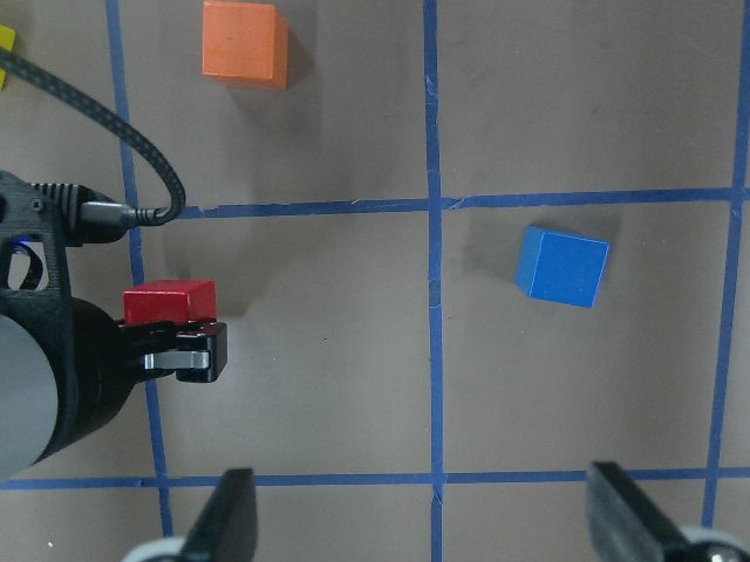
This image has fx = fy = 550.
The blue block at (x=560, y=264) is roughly 62 mm across.
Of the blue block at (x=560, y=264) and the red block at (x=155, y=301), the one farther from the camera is the blue block.
